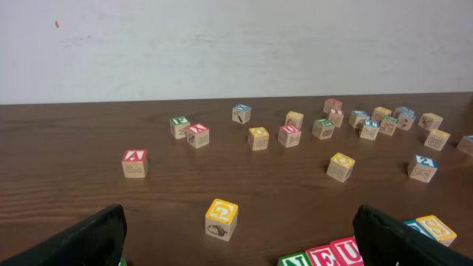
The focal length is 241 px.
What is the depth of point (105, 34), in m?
0.504
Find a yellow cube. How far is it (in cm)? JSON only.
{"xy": [222, 218], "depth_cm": 26.2}
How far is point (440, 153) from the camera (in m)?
0.468
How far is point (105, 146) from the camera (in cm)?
41.4
